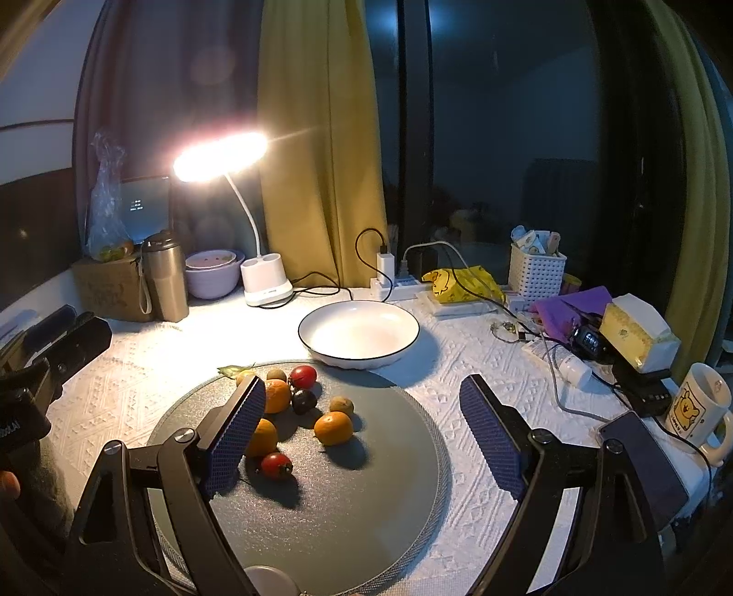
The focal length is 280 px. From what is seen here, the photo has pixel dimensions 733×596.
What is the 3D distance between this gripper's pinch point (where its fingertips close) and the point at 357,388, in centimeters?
20.8

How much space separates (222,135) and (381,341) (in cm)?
54.1

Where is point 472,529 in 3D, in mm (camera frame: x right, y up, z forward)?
(88, -185, 159)

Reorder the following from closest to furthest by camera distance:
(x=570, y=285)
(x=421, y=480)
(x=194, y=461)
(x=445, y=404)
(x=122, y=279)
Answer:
(x=194, y=461), (x=421, y=480), (x=445, y=404), (x=122, y=279), (x=570, y=285)

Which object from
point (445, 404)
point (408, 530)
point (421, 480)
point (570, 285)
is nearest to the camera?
point (408, 530)

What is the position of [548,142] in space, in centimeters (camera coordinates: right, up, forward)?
(50.6, 43.0, 55.9)

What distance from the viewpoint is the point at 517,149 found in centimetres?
56.3

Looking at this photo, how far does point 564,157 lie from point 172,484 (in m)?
0.938

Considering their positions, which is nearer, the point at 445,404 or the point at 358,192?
the point at 445,404

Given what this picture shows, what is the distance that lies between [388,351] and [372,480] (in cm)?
20.1

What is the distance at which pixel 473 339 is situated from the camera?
420mm

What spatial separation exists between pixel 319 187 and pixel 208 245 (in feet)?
1.087

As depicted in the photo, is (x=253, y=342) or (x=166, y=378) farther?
(x=253, y=342)

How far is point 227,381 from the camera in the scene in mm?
327

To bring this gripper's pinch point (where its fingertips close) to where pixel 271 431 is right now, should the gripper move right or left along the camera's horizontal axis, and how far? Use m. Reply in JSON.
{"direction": "left", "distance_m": 0.084}

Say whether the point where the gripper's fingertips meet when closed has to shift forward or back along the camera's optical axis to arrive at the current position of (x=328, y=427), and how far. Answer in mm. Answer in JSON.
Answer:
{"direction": "forward", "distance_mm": 108}

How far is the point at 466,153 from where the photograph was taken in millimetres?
558

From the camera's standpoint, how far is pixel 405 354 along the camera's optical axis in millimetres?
390

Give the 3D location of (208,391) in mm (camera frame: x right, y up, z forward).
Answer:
(-197, -116, 306)

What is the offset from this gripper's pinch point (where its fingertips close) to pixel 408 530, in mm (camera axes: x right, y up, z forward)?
(34, -143, 34)

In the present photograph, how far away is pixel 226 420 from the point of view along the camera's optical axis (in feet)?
0.248

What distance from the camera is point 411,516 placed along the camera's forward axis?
17.6 cm

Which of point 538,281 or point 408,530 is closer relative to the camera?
point 408,530

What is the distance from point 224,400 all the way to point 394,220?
19.87 inches

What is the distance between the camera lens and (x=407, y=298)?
560mm

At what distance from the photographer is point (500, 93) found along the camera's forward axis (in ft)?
1.617

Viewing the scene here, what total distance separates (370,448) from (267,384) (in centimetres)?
12.4
